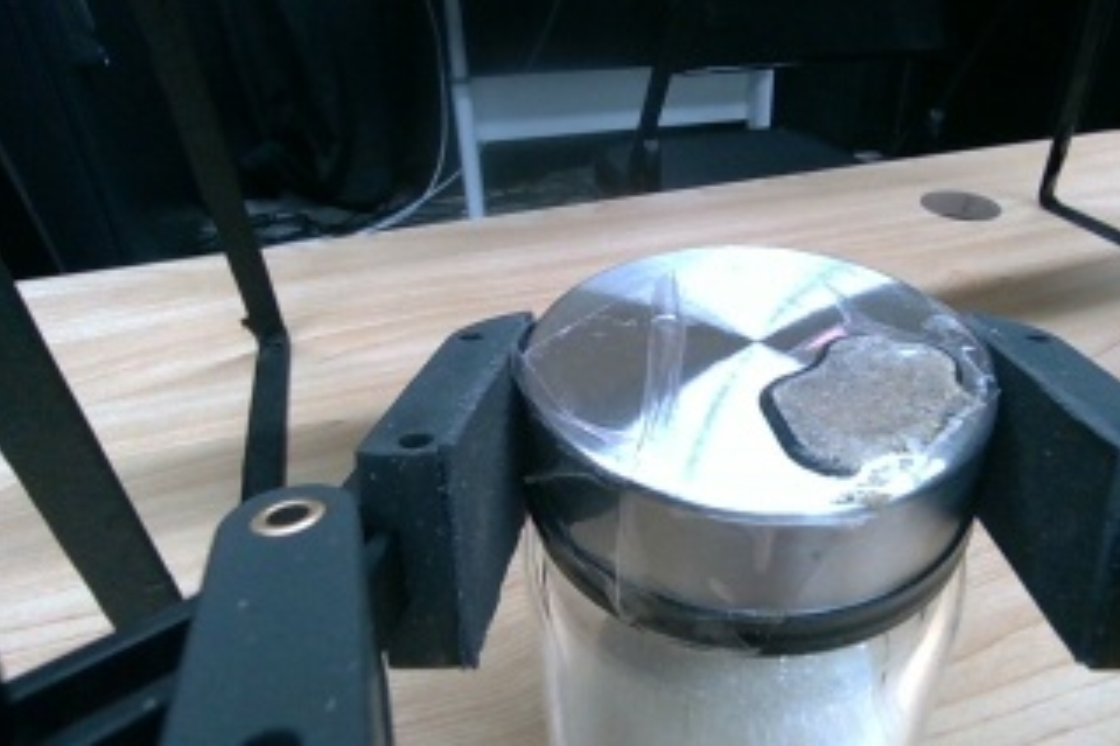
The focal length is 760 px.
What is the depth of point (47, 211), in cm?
114.3
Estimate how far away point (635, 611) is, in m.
0.074
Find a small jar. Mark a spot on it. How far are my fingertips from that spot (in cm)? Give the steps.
Where the fingertips would meet: at (733, 377), depth ~ 11.4 cm
Small jar: at (757, 387), depth ~ 8.1 cm
Forward = object depth - fingertip depth = 8.1 - 11.4 = -3.3 cm
Right of the fingertips ~ 0.0 cm
Down from the fingertips ~ -0.1 cm
Total distance = sqrt(forward**2 + right**2 + down**2) = sqrt((-3.3)**2 + 0.0**2 + (-0.1)**2) = 3.3 cm
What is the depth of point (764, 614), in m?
0.071
